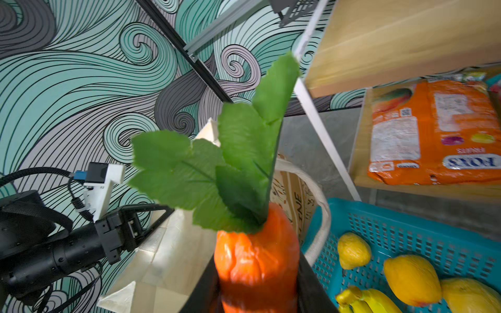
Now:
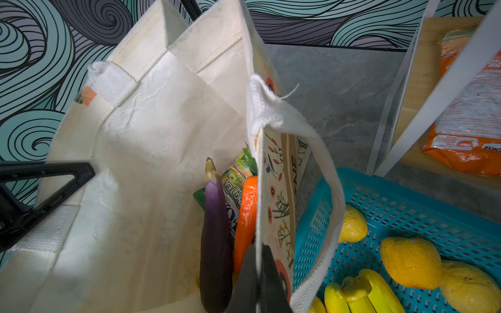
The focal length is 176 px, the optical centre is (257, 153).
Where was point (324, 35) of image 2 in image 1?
[323, 103]
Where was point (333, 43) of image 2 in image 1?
[331, 107]
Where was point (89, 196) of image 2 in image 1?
[170, 223]
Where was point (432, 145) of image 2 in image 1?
[370, 170]
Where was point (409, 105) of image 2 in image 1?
[359, 146]
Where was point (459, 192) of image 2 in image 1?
[458, 213]
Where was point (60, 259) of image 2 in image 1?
[155, 257]
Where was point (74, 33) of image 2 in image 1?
hidden
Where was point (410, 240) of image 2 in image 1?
[401, 255]
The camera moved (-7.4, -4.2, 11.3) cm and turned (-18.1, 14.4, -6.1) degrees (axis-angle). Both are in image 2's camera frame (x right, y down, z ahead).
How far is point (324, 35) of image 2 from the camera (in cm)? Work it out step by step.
Match in image 1: (323, 103)
Lens distortion: small, but non-square pixels can throw off triangulation
Depth ≈ 48.4 cm
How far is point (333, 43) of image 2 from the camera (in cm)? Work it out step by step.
Match in image 1: (331, 107)
Lens distortion: small, but non-square pixels can throw off triangulation
Depth ≈ 49.1 cm
